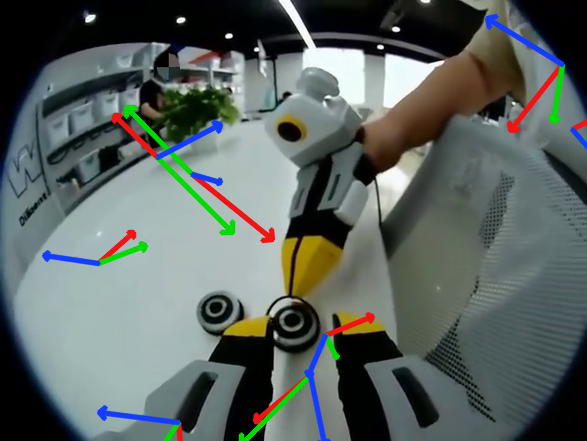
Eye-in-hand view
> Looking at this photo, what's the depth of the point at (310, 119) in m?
The distance between the lens and the point at (310, 119) is 0.141 m.
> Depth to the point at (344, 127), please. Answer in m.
Seen from the camera, the point at (344, 127) lies at a depth of 0.139 m.
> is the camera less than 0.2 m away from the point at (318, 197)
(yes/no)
yes
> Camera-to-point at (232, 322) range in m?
In camera coordinates, the point at (232, 322) has a depth of 0.141 m.
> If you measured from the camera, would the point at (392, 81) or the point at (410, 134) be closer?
Between the point at (392, 81) and the point at (410, 134), the one closer to the camera is the point at (410, 134).
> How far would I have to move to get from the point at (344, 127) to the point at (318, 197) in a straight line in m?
The Euclidean distance from the point at (344, 127) to the point at (318, 197) measures 0.065 m.
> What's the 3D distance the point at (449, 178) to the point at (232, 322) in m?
Measured in 3D, the distance from the point at (449, 178) to the point at (232, 322) is 0.287 m.
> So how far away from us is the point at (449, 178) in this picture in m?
The distance between the camera and the point at (449, 178) comes out to 0.189 m.
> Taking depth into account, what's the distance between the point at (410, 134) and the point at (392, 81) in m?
The segment joining the point at (410, 134) and the point at (392, 81) has a length of 5.284 m.
